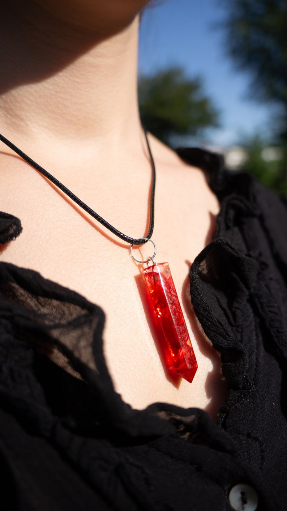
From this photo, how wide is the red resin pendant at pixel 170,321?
0.4 in
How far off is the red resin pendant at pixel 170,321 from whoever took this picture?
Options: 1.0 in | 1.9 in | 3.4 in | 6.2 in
6.2 in
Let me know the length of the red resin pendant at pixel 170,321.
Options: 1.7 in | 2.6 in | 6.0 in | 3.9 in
1.7 in
